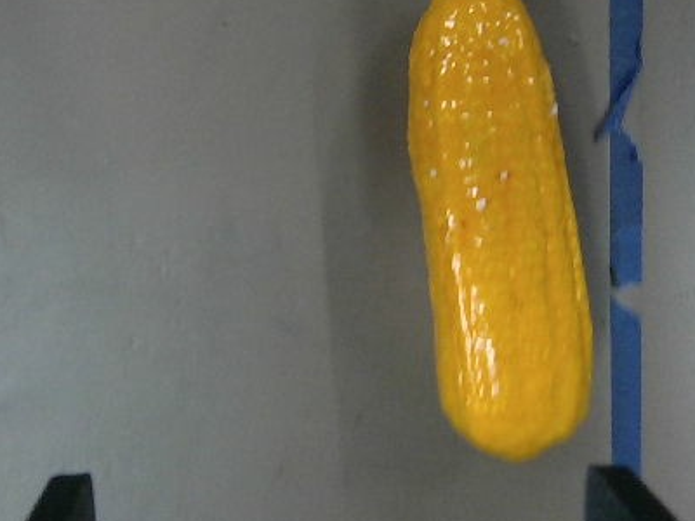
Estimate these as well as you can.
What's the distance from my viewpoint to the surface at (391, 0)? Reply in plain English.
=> Approximately 228 millimetres.
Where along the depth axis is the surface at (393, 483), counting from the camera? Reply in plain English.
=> That's 268 millimetres.
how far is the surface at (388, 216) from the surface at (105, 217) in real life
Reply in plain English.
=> ~85 millimetres
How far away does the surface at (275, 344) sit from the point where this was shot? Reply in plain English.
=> Approximately 252 millimetres.
